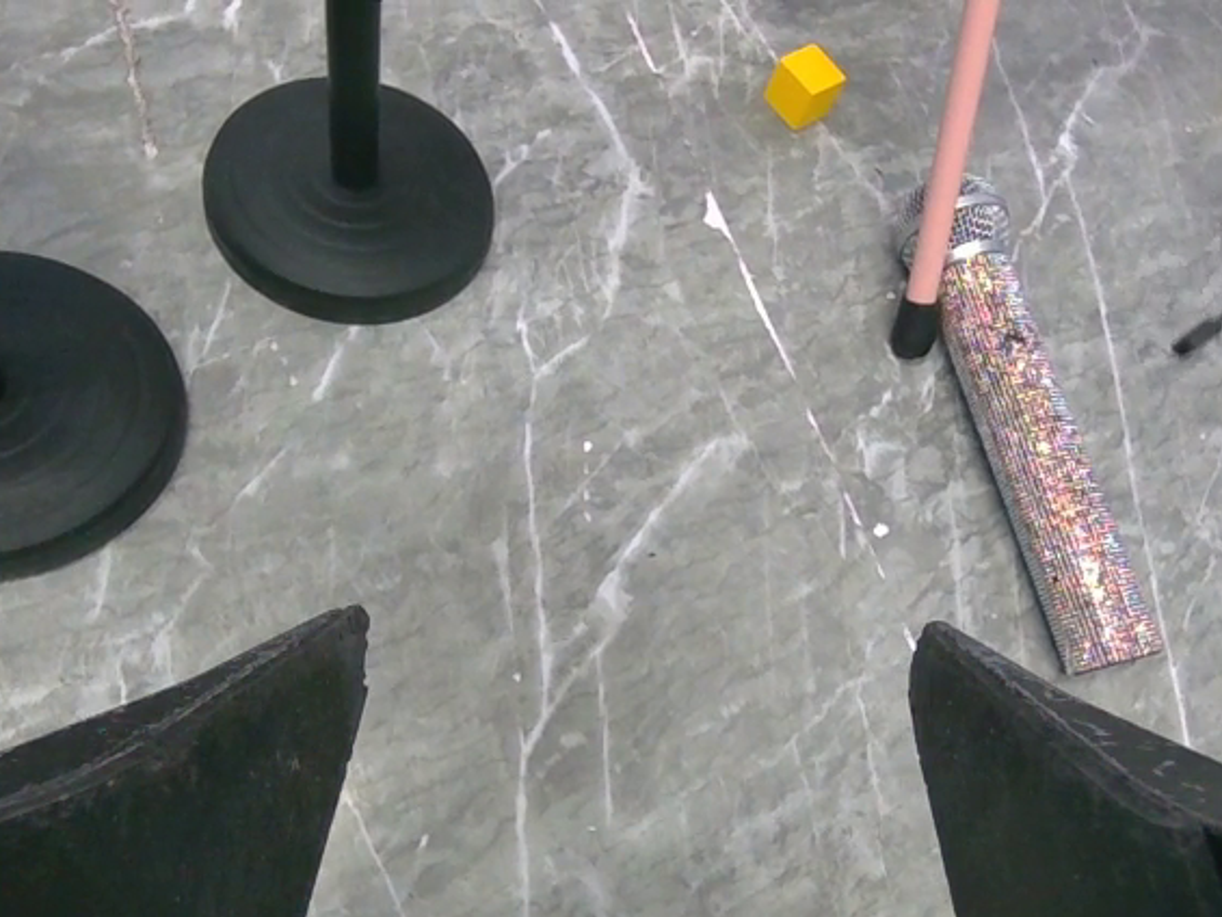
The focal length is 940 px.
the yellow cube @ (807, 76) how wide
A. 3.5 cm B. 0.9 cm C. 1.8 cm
A. 3.5 cm
